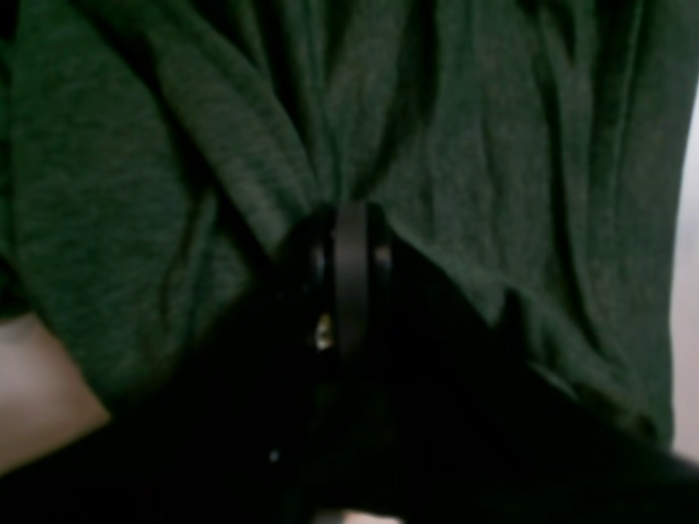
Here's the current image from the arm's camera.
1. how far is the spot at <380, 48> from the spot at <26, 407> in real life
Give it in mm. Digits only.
156
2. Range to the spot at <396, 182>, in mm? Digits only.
110
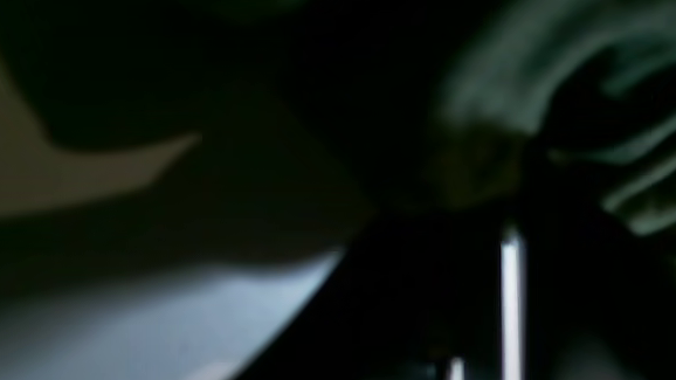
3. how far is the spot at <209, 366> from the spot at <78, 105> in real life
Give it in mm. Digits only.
54
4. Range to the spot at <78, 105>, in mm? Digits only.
92
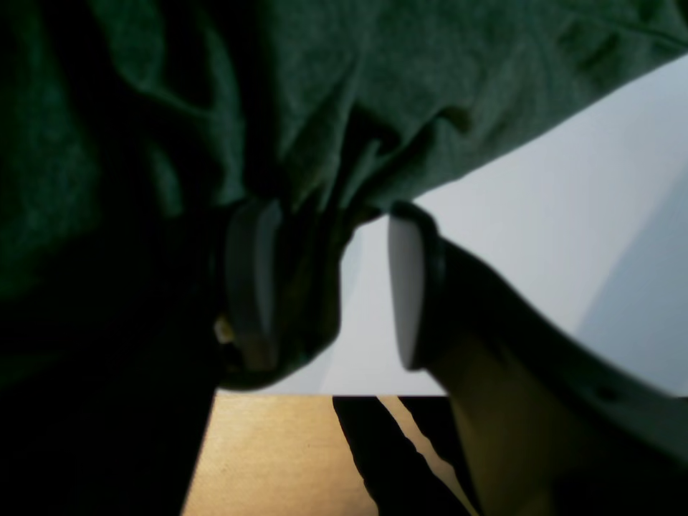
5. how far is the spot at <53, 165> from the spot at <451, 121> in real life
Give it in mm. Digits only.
111
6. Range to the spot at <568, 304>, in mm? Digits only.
193
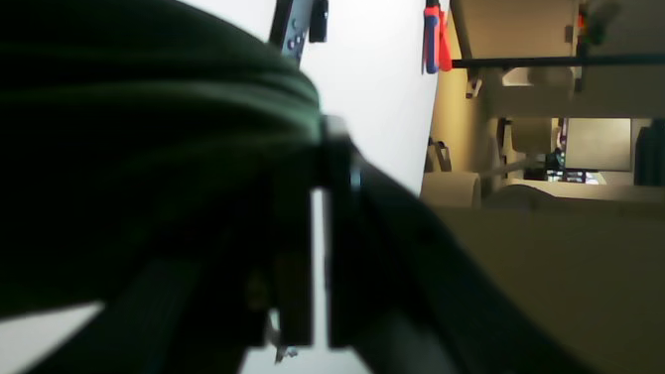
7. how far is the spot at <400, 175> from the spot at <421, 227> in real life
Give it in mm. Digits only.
787
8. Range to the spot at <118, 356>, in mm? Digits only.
60
